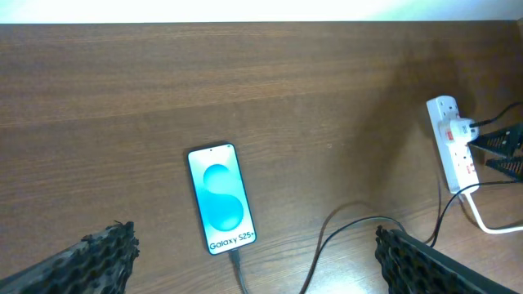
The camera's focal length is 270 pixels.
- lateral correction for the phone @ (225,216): Left
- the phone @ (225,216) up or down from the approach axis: Down
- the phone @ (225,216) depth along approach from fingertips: 10 inches
